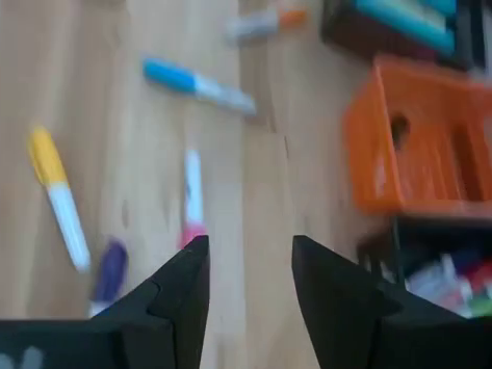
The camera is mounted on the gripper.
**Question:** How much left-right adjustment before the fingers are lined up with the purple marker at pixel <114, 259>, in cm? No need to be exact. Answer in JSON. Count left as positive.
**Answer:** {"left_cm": 7}

